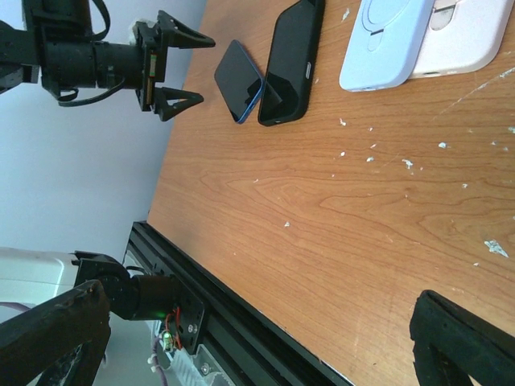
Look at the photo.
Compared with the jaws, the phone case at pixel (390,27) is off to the right.
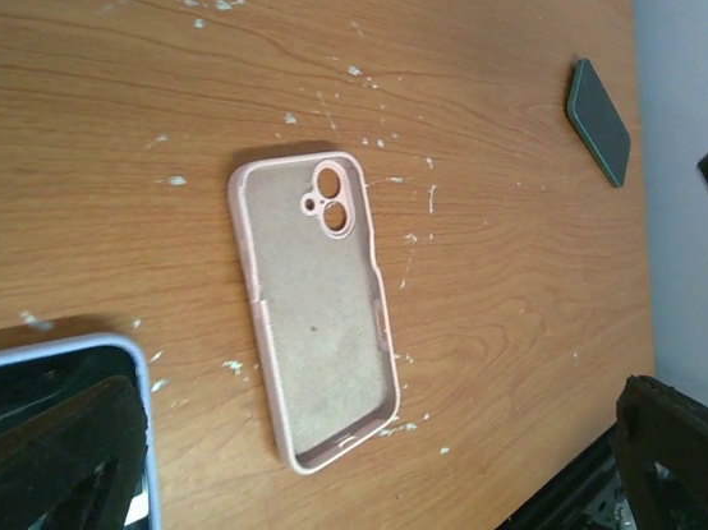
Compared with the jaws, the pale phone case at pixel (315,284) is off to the left.
